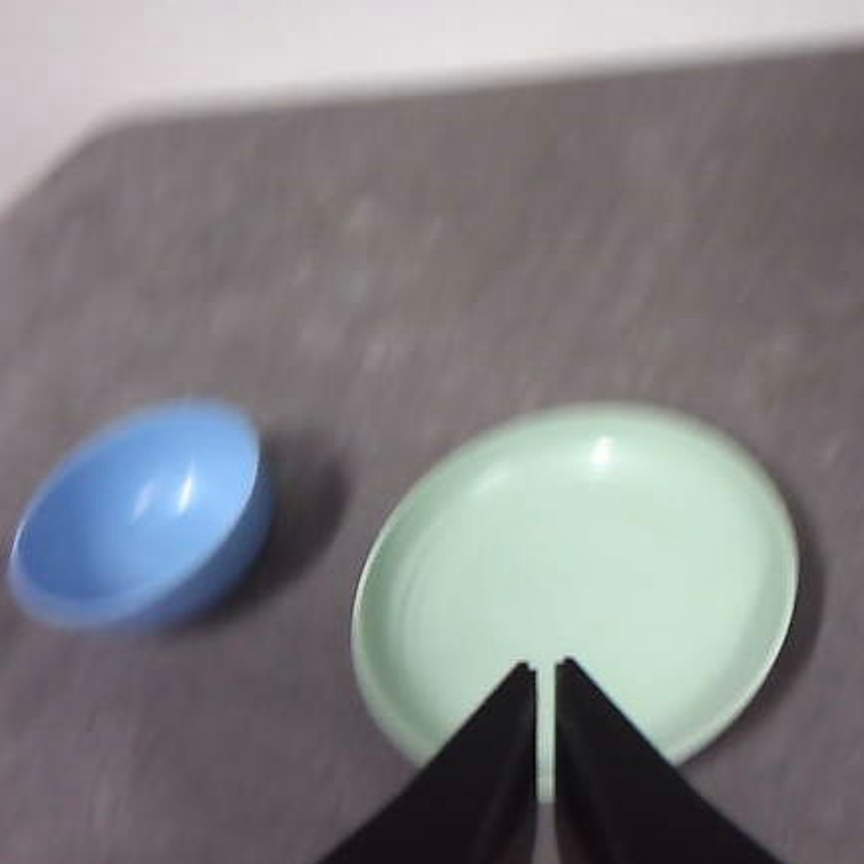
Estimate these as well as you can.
What's the forward offset of the bowl at (144,514) from the fingertips along the tool axis? Roughly is fine. Tell me briefly.
Answer:
The along-axis distance from the fingertips to the bowl at (144,514) works out to 0.36m.
Is the plate at (576,578) at a distance of less than 0.6m from the tips of the gripper fingers? Yes or no?
Answer:
Yes
Tell me which way, left or right, the TCP should go for the bowl at (144,514). Tell me briefly.
Answer:
In the photo, the bowl at (144,514) is found to the left of the gripper.
